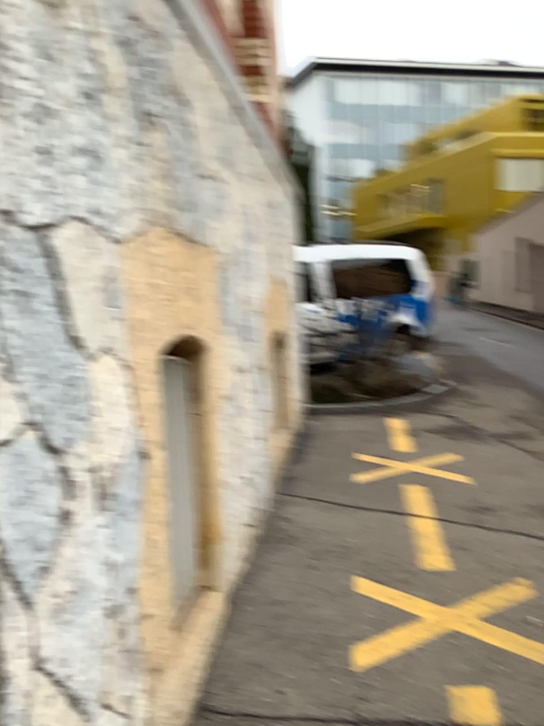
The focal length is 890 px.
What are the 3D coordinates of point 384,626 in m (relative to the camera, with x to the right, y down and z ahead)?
(0.46, 1.07, 3.56)

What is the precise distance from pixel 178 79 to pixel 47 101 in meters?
1.31

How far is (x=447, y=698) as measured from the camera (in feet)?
9.67

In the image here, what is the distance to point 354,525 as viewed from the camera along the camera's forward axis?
4906 mm

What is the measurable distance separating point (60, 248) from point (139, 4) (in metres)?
1.00

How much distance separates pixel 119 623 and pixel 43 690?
464 mm

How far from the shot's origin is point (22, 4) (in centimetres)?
159

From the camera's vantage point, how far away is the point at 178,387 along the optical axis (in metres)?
3.15

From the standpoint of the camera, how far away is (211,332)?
11.0 feet

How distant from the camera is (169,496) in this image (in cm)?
294

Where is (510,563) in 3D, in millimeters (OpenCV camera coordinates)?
(1161, 978, 4255)

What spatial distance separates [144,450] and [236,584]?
1.73 metres

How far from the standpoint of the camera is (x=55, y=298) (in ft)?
5.70

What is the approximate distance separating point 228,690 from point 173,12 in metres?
2.27

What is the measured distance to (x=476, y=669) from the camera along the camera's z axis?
10.4 ft

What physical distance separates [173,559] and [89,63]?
5.16 feet

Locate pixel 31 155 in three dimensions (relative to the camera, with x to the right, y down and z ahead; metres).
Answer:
(-0.43, -0.37, 1.61)

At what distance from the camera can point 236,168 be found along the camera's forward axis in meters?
4.16
